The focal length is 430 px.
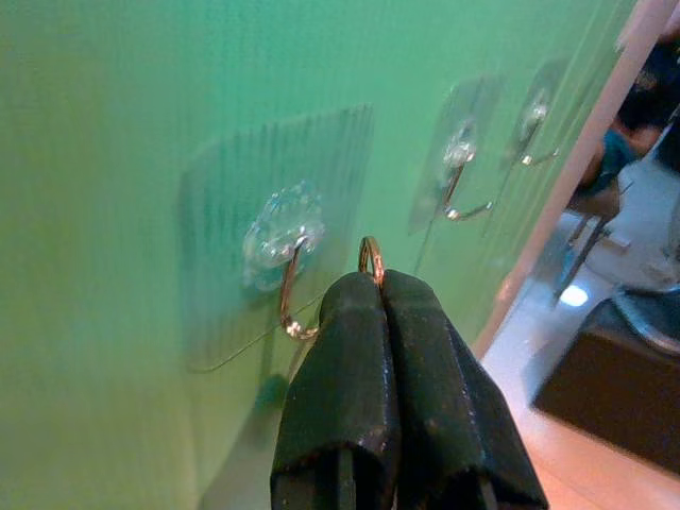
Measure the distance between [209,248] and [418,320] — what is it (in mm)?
40

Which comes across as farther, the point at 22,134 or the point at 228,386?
the point at 228,386

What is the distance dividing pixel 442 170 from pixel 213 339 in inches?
3.87

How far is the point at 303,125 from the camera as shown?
0.083 m

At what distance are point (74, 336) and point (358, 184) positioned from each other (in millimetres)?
69

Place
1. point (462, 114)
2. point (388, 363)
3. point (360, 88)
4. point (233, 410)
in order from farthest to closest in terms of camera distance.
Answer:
point (462, 114)
point (233, 410)
point (360, 88)
point (388, 363)

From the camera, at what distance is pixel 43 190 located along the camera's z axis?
0.167 feet

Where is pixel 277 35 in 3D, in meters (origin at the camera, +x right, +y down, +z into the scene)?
(-0.010, -0.035, 0.068)

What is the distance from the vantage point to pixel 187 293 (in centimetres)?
8.1

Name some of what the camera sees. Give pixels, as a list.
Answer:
- person (638, 118)

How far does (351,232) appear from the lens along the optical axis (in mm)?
117

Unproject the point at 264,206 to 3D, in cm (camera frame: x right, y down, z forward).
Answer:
(-1.6, -1.0, 8.6)

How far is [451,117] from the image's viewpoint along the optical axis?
0.134m

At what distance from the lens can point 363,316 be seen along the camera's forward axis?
8.4 cm

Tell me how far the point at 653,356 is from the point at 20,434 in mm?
1109

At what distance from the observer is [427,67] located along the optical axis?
107mm

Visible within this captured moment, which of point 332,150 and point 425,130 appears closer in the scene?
point 332,150

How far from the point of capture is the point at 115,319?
0.071 meters
